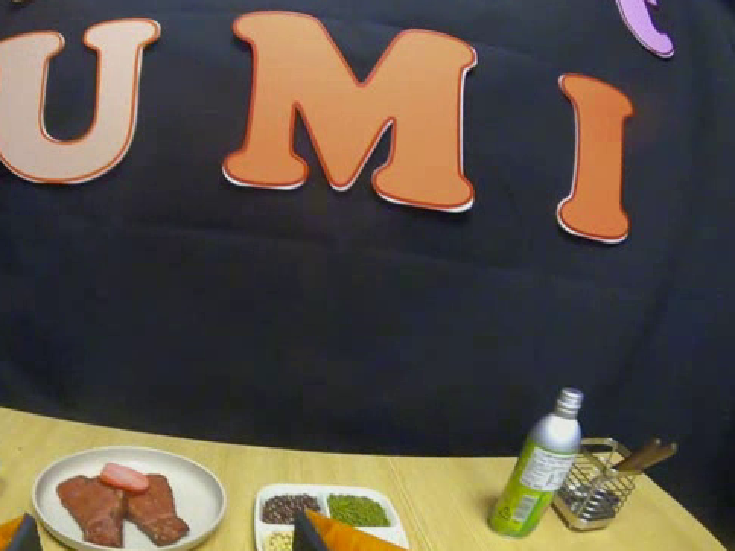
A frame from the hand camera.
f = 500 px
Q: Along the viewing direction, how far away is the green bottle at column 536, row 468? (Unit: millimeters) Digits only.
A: 510
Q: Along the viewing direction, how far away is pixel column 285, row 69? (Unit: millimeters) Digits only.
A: 696
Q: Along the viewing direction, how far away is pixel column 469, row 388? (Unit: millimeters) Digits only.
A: 802
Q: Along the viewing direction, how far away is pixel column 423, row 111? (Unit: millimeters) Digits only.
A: 727
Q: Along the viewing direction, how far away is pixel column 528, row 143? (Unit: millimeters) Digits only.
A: 757
